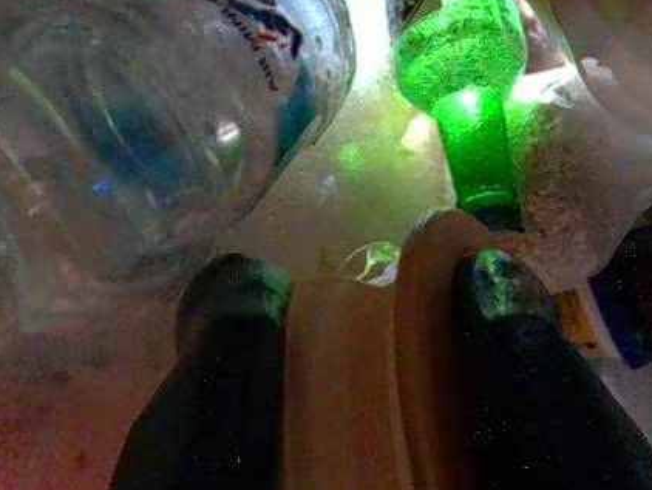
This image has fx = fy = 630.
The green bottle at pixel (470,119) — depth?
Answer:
I'd say 12 inches.
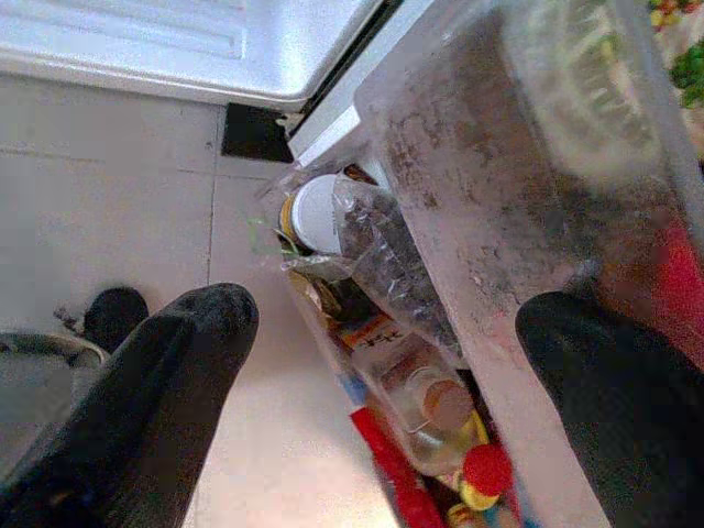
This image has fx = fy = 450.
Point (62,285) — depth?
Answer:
I'd say 22 inches.
